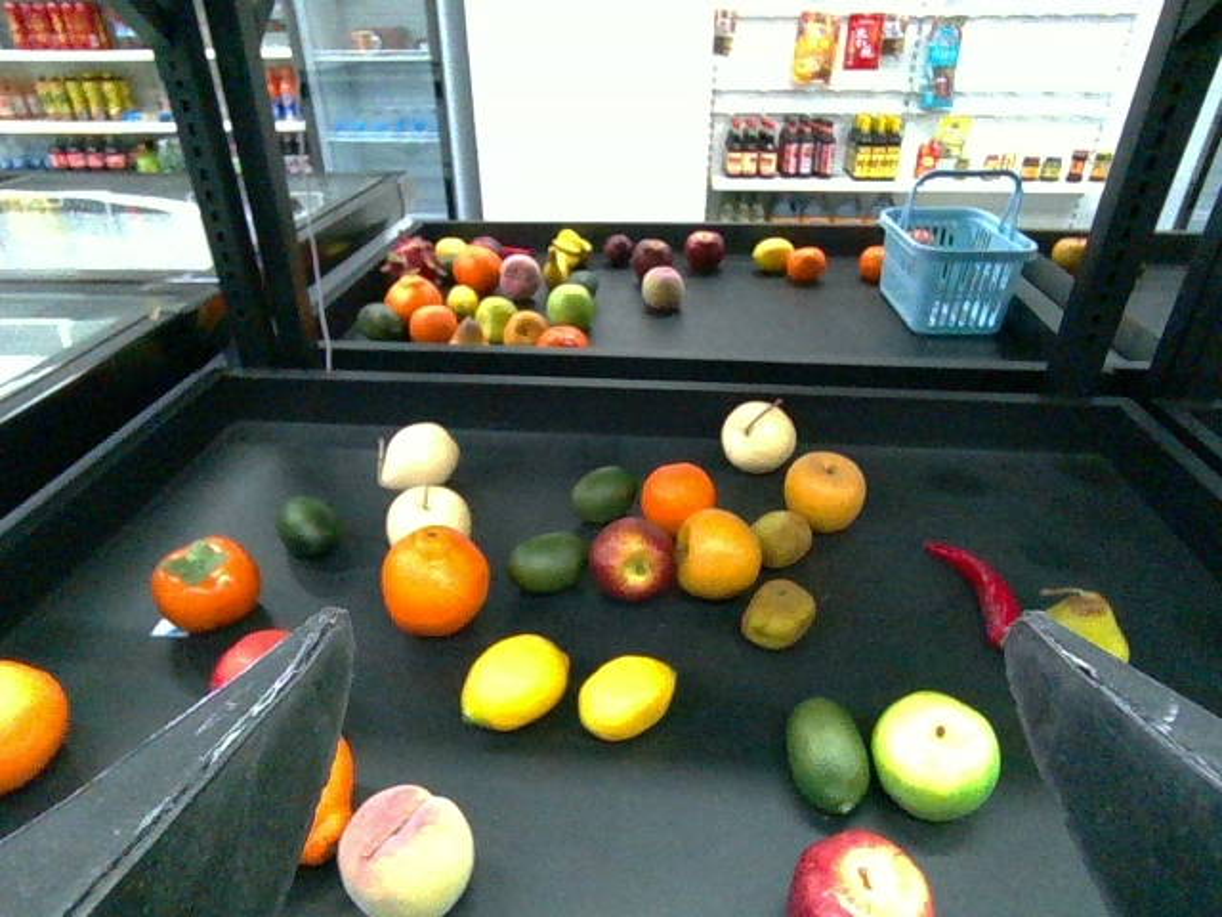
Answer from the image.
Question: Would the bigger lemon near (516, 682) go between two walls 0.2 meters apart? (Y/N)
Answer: Y

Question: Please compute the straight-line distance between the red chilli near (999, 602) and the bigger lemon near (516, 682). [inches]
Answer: 18.3 inches

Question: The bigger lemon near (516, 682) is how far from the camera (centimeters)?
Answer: 59.9 centimeters

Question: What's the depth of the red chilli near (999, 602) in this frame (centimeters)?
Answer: 72.5 centimeters

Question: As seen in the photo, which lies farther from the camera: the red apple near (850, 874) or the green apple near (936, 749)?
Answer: The green apple

